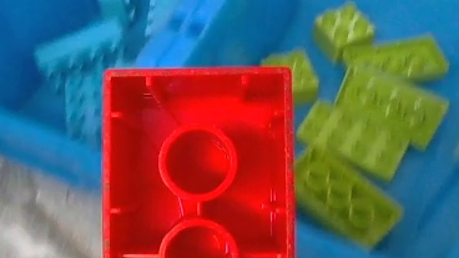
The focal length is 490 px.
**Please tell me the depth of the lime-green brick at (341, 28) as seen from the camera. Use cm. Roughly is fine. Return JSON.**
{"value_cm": 34}

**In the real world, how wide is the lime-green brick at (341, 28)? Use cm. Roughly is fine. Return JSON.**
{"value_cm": 4}

